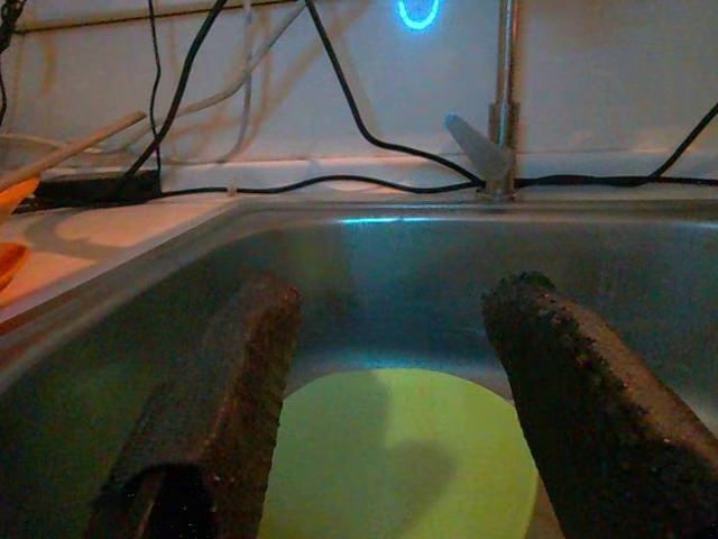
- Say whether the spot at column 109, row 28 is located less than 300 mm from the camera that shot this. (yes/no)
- No
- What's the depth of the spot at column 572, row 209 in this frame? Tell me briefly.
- Estimated at 386 mm.
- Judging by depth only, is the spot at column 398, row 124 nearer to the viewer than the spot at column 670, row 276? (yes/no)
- No
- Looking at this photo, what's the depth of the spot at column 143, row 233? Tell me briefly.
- It's 399 mm away.
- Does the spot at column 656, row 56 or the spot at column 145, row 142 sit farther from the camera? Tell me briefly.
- Farther: the spot at column 145, row 142
